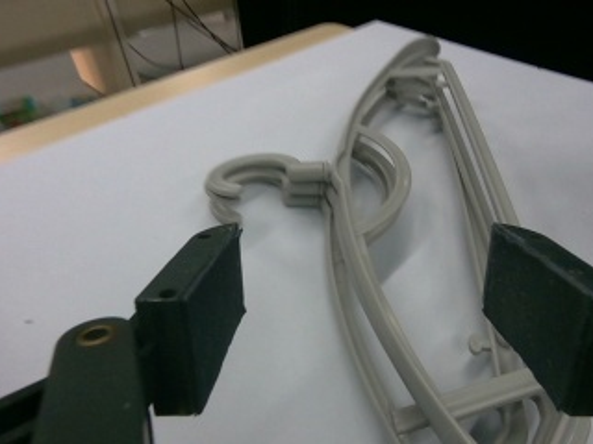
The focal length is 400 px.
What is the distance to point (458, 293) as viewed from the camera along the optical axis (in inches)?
9.56

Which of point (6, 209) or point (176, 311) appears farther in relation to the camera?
point (6, 209)

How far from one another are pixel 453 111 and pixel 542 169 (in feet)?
0.326

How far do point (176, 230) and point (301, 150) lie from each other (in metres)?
0.133

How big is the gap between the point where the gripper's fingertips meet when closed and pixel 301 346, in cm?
12.7

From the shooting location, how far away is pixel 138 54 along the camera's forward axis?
1717 millimetres

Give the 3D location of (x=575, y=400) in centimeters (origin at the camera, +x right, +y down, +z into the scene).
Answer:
(5.1, 3.3, 6.9)

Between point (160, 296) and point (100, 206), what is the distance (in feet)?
0.897

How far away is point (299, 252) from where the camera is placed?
10.75 inches

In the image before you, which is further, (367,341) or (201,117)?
(201,117)

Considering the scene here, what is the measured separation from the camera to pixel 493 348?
207mm

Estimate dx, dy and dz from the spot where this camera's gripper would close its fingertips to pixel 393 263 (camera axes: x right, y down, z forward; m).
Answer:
(0.045, 0.020, 0.151)

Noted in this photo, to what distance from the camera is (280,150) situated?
1.196 feet

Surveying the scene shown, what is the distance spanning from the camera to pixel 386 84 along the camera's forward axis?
40.1 centimetres

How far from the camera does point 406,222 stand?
0.955 ft

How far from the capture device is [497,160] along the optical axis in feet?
1.098

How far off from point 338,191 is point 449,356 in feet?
0.425

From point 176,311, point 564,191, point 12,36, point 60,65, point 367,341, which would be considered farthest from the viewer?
point 60,65

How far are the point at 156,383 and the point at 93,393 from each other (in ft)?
0.061

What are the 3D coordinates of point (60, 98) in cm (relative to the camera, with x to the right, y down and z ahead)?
(-106.9, -56.2, 192.2)

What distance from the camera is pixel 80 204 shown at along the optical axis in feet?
1.048

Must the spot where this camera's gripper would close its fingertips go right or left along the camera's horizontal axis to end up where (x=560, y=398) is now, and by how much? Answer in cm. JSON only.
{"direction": "right", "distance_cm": 3.0}

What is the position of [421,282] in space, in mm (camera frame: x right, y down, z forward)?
(80, 38, 251)

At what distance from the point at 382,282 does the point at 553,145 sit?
22.5cm

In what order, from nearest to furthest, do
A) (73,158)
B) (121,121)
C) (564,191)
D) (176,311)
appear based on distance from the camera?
(176,311)
(564,191)
(73,158)
(121,121)

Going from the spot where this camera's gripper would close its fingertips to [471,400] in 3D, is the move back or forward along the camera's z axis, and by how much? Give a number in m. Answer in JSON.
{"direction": "forward", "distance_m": 0.051}

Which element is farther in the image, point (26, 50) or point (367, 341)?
point (26, 50)
